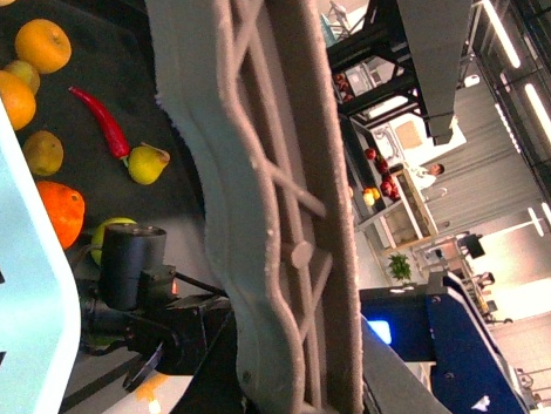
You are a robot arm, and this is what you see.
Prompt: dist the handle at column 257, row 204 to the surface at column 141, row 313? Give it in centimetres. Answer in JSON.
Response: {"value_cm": 40.7}

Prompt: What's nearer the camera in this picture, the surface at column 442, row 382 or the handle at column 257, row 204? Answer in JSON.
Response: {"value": "handle at column 257, row 204"}

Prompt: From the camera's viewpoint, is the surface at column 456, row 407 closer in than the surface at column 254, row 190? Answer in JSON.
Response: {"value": false}

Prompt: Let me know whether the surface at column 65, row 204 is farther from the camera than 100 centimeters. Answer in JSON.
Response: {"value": false}

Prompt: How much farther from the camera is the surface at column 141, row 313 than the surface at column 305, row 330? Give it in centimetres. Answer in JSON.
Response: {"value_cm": 37.1}

